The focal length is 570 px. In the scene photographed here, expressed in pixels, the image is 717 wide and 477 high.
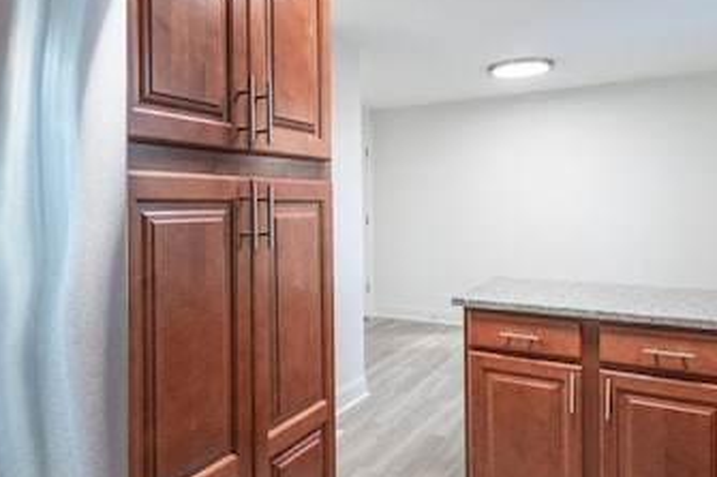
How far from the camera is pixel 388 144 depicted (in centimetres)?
631

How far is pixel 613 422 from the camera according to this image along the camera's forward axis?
2.18 meters

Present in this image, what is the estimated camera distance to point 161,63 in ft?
3.03

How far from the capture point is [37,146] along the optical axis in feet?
2.02

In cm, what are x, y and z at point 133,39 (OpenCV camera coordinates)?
(-37, -32, 87)

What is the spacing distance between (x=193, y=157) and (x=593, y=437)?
6.20 ft

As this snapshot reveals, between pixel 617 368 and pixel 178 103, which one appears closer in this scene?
pixel 178 103

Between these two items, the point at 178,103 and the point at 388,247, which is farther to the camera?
the point at 388,247

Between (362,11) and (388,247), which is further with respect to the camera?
(388,247)

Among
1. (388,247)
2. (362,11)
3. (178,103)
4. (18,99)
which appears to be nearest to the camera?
(18,99)

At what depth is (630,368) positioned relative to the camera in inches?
83.9

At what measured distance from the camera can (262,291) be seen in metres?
1.20

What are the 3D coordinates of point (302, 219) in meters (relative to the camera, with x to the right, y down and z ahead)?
(-0.14, -0.05, 1.35)

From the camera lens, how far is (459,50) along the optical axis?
3734 mm

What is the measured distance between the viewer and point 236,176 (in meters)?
1.13

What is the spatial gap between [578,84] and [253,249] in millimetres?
4754

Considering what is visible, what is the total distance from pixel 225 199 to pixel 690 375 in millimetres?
1747

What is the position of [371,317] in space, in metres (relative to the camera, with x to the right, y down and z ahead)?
(0.11, 0.86, 6.49)

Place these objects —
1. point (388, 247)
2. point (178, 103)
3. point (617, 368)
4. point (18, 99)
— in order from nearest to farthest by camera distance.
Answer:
point (18, 99), point (178, 103), point (617, 368), point (388, 247)

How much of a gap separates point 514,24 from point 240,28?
2483 millimetres

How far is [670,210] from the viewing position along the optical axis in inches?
203

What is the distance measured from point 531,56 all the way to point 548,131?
1640 mm

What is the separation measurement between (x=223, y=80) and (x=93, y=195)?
46 centimetres
